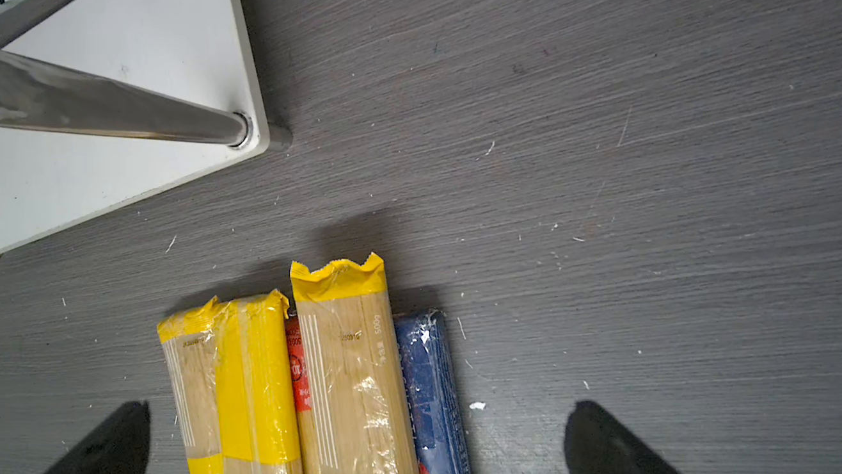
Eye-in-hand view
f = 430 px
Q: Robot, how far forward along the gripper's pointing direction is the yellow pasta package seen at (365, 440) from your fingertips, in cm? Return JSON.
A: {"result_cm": 14.0}
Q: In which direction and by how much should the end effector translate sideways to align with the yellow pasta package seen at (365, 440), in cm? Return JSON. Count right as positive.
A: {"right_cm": -0.5}
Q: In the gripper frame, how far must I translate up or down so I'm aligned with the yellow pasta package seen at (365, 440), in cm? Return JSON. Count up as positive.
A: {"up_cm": -21.7}
